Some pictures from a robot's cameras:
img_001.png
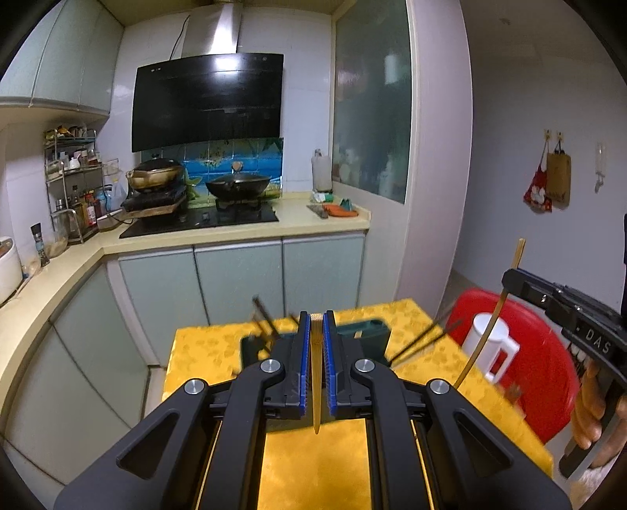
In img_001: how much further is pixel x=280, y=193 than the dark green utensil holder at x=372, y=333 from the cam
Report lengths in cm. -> 112.6 cm
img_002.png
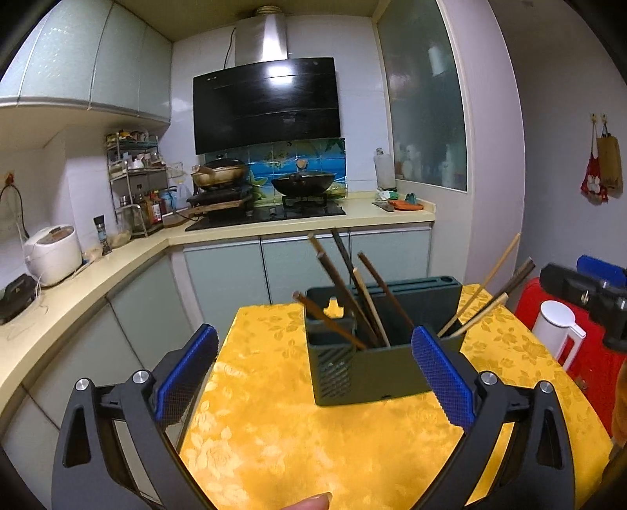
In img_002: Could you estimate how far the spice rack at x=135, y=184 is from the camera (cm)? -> 102.7 cm
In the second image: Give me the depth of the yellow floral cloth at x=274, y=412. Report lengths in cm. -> 30.3 cm
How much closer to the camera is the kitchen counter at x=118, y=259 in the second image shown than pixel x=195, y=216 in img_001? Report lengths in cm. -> 31.0 cm
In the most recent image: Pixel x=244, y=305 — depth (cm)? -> 108.6 cm
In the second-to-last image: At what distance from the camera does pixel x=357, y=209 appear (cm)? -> 113.6 cm
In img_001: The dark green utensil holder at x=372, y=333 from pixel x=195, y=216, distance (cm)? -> 100.1 cm
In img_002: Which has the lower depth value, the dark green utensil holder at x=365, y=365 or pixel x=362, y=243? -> the dark green utensil holder at x=365, y=365
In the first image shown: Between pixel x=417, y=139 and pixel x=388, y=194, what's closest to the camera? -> pixel x=417, y=139
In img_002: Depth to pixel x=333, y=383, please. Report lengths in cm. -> 28.7 cm
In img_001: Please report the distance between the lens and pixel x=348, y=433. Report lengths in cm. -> 32.1 cm
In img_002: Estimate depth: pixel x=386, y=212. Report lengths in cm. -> 104.2 cm
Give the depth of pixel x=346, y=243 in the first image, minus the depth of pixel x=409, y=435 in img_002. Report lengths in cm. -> 83.7 cm
